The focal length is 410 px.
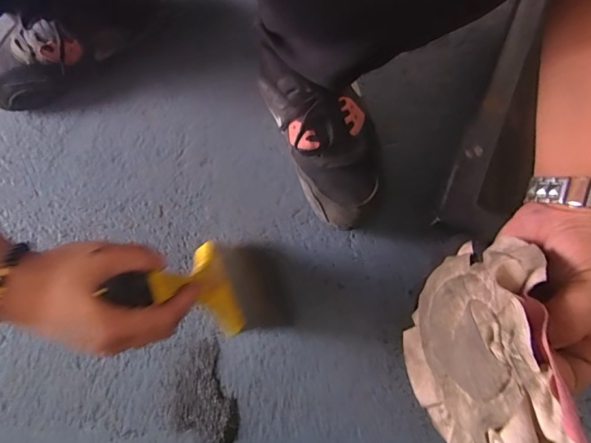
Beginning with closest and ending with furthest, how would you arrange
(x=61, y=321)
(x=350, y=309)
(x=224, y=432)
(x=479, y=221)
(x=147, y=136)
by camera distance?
(x=61, y=321)
(x=479, y=221)
(x=224, y=432)
(x=350, y=309)
(x=147, y=136)

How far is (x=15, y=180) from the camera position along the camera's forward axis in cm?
52.0

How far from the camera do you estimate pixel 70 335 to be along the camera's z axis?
308mm

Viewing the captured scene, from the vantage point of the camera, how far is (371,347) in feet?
1.537

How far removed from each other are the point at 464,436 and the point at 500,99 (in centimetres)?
31.6

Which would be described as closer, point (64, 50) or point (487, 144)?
point (487, 144)

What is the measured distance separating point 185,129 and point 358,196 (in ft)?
0.814

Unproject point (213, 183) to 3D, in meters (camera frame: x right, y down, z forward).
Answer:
(-0.105, -0.050, 0.522)

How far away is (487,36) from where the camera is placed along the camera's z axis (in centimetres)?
56.7

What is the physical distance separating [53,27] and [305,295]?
0.445 meters

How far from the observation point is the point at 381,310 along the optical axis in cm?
47.9

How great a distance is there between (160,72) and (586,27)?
477 millimetres

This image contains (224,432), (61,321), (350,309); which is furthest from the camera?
(350,309)

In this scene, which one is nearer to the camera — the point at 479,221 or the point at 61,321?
the point at 61,321

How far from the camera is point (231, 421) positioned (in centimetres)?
44.2

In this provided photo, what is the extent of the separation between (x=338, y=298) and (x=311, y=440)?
5.90 inches

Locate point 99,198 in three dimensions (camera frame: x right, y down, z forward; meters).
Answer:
(-0.248, -0.030, 0.517)

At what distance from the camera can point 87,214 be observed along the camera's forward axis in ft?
1.673

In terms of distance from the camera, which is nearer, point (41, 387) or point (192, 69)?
point (41, 387)

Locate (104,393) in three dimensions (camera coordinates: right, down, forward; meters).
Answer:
(-0.206, 0.184, 0.451)

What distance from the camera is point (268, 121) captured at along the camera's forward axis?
556mm

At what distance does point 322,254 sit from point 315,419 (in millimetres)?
179

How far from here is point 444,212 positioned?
38.4cm
